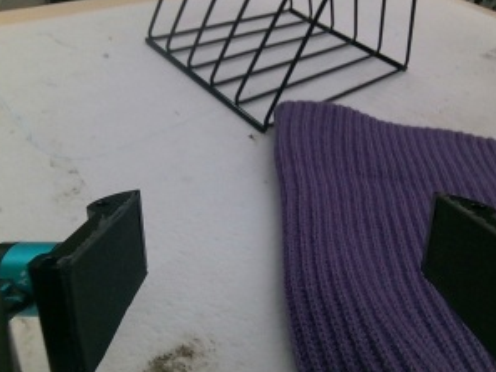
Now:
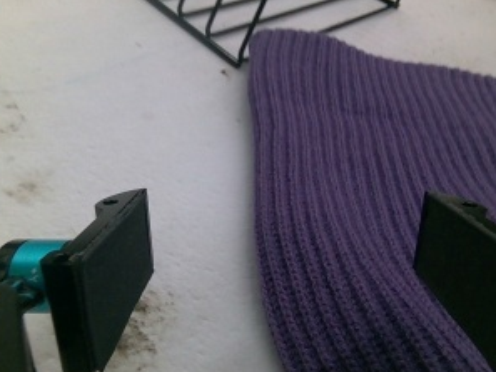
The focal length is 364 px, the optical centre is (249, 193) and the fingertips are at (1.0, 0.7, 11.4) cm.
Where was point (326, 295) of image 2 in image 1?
[348, 346]
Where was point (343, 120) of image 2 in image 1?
[358, 184]
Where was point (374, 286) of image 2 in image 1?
[390, 338]
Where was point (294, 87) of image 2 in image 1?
[315, 154]
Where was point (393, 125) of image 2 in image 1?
[403, 188]
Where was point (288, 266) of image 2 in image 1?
[314, 318]
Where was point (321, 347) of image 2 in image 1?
out of view
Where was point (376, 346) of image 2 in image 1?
out of view
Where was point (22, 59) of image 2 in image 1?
[80, 128]
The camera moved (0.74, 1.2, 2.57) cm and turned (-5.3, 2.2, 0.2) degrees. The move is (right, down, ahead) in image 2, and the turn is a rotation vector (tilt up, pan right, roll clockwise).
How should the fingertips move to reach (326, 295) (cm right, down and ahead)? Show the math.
Match in image 1: (348, 346)
Lens distortion: small, but the point shifts too little to triangulate reliably
Depth by eye ≈ 12.1 cm
Right of the camera = (x - centre x) · depth / focal length = (326 - 249) · 12.1 / 364 = 2.6 cm
Down from the camera = (y - centre y) · depth / focal length = (295 - 193) · 12.1 / 364 = 3.4 cm
Offset = (right, down, depth) - fingertips = (2.6, 3.4, 12.1) - (1.0, 0.7, 11.4) = (1.6, 2.7, 0.7) cm
If I closed now, would that point be between the fingertips? no
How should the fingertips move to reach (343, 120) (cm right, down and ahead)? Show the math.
Match in image 1: (358, 184)
Lens distortion: small
Without the rotation = (358, 184) rotated by (5.3, -2.2, -0.2) degrees = (344, 150)
Parallax in y = 150 - 120 = 30 px
Pixels from centre = 150 - 193 = -43 px
Depth = (focal length · move down - pixels from centre · move ahead) / parallax = (364 · 1.2 - (-43) · 2.57) / 30 = (436.8 - (-110.51)) / 30 = 547.31 / 30 = 18.2 cm
Right of the camera = (x - centre x) · depth / focal length = (343 - 249) · 18.2 / 364 = 4.7 cm
Down from the camera = (y - centre y) · depth / focal length = (120 - 193) · 18.2 / 364 = -3.6 cm
Offset = (right, down, depth) - fingertips = (4.7, -3.6, 18.2) - (1.0, 0.7, 11.4) = (3.7, -4.3, 6.8) cm
If I closed now, would that point be between the fingertips? no
